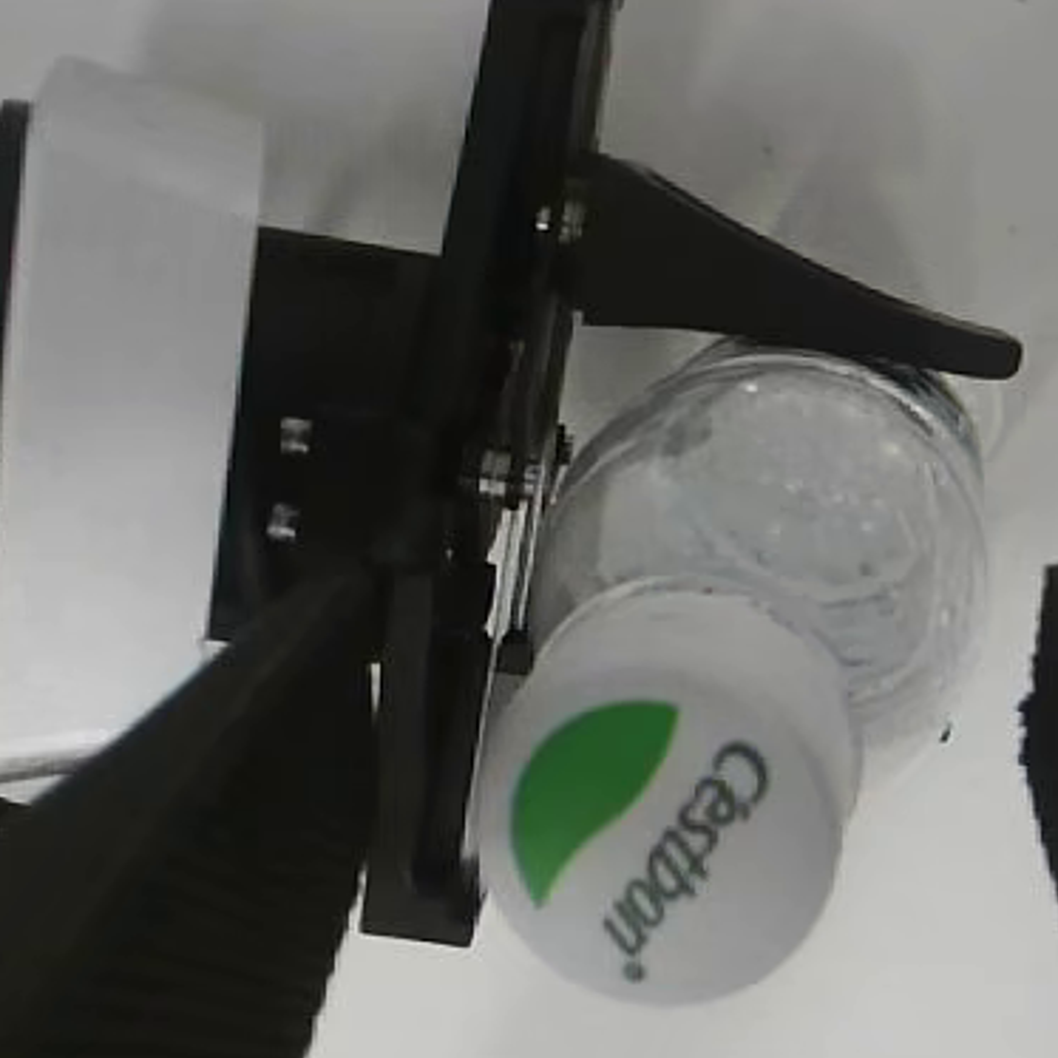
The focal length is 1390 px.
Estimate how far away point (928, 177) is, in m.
0.27
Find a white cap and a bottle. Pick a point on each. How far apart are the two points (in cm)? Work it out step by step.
White cap: at (670, 764), depth ≈ 11.5 cm
Bottle: at (645, 872), depth ≈ 11.6 cm
Difference in the image plane ≈ 0.9 cm
Depth difference = 11.6 − 11.5 = 0.1 cm
Straight-line distance = √(difference in the image plane² + depth difference²) = √(0.9² + 0.1²) = 0.9 cm
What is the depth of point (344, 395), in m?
0.19
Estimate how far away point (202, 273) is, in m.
0.14
